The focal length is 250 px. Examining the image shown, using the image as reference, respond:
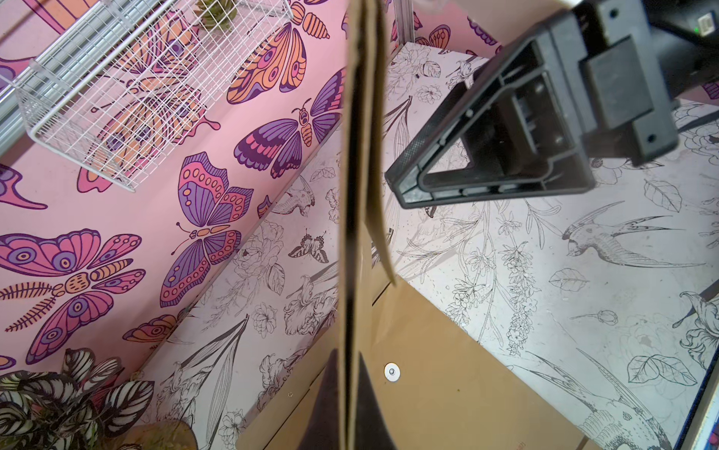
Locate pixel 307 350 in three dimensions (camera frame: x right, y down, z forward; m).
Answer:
(-0.098, 0.215, 0.467)

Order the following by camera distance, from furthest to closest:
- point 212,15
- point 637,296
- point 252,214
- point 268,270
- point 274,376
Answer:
1. point 252,214
2. point 268,270
3. point 274,376
4. point 637,296
5. point 212,15

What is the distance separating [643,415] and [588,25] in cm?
45.2

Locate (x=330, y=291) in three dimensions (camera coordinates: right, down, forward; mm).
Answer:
(-59, 122, 498)

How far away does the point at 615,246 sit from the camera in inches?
16.12

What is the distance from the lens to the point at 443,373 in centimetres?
39.8

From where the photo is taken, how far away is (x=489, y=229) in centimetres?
46.6

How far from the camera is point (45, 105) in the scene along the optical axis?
0.270m

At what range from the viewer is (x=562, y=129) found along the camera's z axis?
109 mm

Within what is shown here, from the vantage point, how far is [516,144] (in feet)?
0.404

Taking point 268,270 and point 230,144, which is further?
point 268,270

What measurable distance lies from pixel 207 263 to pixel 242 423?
313 millimetres

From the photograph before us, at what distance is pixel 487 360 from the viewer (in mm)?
392

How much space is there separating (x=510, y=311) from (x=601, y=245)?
0.555 ft

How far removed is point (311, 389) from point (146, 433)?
285mm

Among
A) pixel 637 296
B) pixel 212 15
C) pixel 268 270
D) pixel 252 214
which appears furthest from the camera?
pixel 252 214

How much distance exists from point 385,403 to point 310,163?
0.496 metres

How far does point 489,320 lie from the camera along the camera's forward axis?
414 mm

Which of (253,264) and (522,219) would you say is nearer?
(522,219)

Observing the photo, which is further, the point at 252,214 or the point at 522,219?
the point at 252,214

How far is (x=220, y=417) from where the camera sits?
1.514 ft

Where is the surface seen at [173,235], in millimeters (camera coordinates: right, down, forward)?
(-370, 20, 488)

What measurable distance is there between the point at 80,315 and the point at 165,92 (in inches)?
15.49
